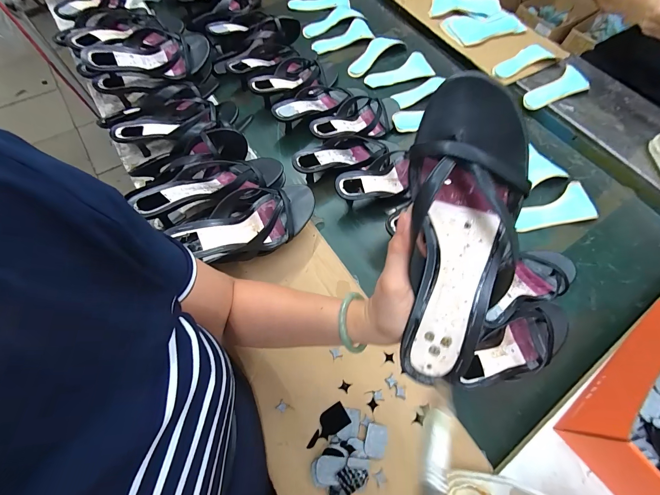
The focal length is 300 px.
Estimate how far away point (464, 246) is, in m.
0.213
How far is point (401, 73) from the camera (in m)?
0.743
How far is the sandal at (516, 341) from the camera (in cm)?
44.1
